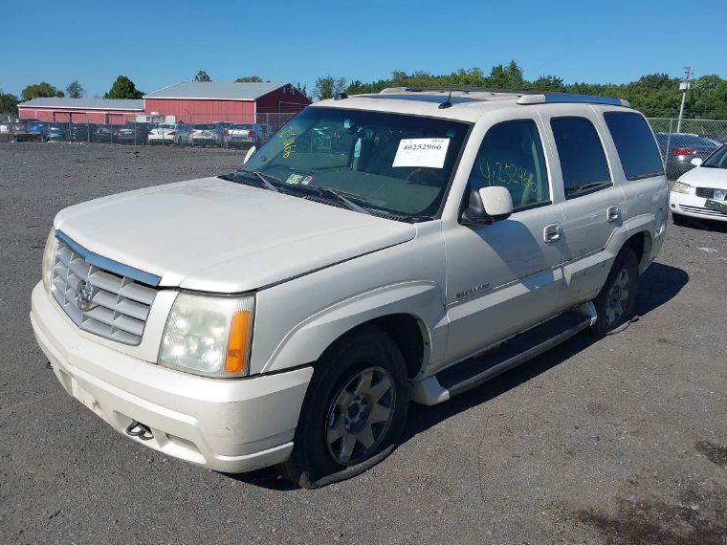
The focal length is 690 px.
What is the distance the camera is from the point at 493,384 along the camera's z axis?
16.4 feet

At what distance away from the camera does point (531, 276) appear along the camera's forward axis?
4504mm

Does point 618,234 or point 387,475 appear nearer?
point 387,475

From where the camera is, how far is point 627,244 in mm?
5882

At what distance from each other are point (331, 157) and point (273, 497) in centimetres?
219

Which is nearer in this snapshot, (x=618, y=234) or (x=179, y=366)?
(x=179, y=366)

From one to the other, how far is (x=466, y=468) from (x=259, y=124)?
3387cm

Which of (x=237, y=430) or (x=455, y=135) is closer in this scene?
(x=237, y=430)

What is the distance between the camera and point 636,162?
234 inches

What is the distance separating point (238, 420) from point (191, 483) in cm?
85

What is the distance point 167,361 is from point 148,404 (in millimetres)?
208

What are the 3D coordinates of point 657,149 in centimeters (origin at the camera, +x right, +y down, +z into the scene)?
(273, -114, 634)

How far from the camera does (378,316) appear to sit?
135 inches

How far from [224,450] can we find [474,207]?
6.30 feet

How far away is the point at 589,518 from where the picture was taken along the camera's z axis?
11.2 feet

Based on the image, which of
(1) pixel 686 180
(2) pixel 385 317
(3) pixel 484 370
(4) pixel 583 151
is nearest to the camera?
(2) pixel 385 317

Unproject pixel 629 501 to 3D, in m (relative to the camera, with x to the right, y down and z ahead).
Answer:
(1.39, 1.19, 3.59)

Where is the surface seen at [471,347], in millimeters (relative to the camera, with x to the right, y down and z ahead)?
(655, 456, 4190)

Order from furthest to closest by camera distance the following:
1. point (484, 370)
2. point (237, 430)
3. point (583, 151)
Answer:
point (583, 151)
point (484, 370)
point (237, 430)

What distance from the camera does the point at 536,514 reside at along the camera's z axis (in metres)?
3.42

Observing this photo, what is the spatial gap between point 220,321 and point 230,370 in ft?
0.69

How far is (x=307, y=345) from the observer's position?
3.11m

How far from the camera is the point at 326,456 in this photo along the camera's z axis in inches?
138
